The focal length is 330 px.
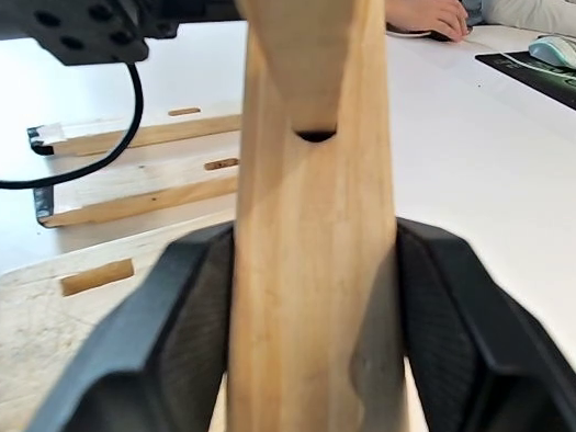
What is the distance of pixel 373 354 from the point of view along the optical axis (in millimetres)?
77

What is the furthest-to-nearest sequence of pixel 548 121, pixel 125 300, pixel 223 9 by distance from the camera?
pixel 548 121
pixel 223 9
pixel 125 300

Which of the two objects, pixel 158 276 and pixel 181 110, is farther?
pixel 181 110

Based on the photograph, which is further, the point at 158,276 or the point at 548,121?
the point at 548,121

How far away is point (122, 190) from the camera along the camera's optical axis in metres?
0.26

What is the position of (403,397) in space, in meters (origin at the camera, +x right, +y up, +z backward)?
(0.026, -0.042, -0.075)

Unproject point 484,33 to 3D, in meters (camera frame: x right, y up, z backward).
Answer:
(0.441, 0.411, -0.728)

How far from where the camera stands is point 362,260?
8.3 centimetres

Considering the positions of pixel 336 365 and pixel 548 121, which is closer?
pixel 336 365

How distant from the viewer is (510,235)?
0.27 metres

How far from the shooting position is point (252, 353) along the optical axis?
0.263 feet

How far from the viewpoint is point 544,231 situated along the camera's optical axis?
0.28 metres

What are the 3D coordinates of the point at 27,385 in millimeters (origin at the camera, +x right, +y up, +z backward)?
(-112, -73, -150)

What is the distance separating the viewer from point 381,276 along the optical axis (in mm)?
82

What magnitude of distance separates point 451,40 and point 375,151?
0.72 meters

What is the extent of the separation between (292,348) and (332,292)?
0.053 ft

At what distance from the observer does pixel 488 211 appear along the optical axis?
0.958ft

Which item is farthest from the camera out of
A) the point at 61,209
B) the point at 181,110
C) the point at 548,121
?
the point at 548,121

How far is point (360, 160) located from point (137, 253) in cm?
16.3

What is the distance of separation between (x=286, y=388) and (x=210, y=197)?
218mm

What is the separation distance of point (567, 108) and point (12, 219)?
67.8cm

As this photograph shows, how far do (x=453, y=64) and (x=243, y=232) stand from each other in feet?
2.07

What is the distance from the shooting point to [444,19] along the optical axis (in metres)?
0.63
